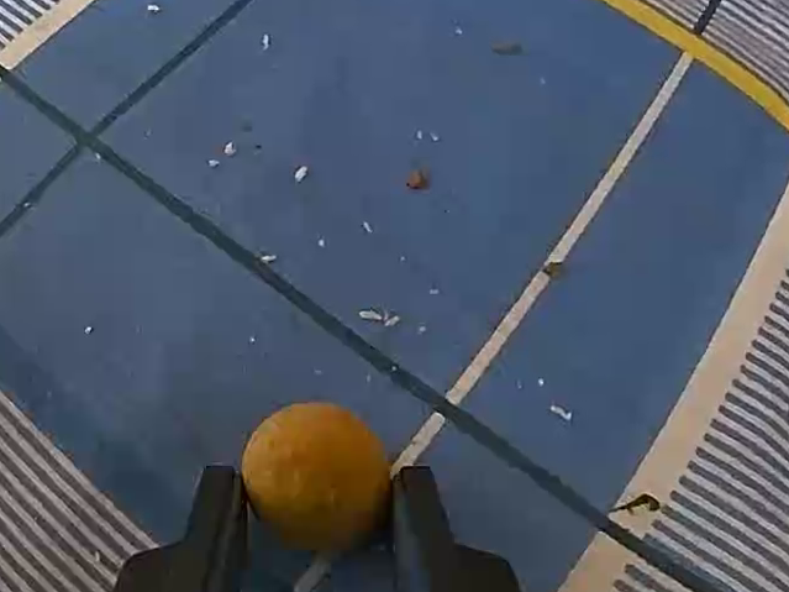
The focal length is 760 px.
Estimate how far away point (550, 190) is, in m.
0.15
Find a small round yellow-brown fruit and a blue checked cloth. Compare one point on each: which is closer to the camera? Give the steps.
Small round yellow-brown fruit: at (314, 462), depth ≈ 11.3 cm
Blue checked cloth: at (451, 45), depth ≈ 16.6 cm
Compare the depths: 11.3 < 16.6
Closer: small round yellow-brown fruit
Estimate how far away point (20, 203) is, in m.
0.16
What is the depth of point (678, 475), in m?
0.13
